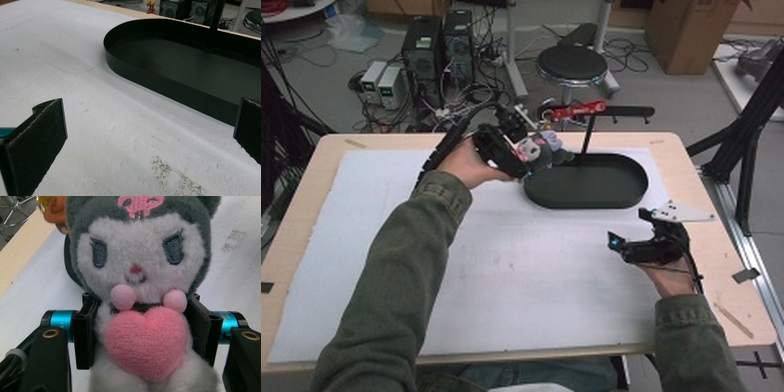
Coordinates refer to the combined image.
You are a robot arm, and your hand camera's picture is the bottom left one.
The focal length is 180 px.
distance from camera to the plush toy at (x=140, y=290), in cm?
6.8
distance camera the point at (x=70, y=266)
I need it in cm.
27.6
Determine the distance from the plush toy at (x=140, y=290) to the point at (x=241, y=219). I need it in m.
0.339
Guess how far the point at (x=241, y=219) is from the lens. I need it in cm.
31.8
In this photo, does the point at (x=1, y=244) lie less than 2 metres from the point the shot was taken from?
Yep
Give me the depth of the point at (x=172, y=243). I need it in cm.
6.3
